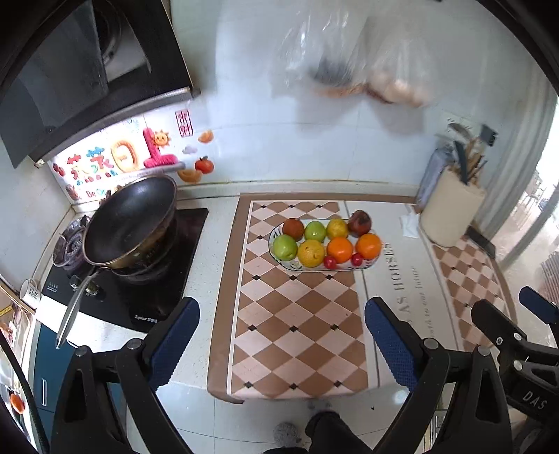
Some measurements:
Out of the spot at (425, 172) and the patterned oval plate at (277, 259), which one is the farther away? The spot at (425, 172), by depth.
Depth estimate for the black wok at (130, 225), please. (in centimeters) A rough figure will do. 52 cm from the camera.
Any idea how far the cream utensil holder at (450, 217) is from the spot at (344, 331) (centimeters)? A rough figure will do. Approximately 42 cm.
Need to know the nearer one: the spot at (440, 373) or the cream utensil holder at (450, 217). the spot at (440, 373)
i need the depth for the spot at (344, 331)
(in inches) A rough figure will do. It's about 16 in away.
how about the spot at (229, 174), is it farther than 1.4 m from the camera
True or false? false
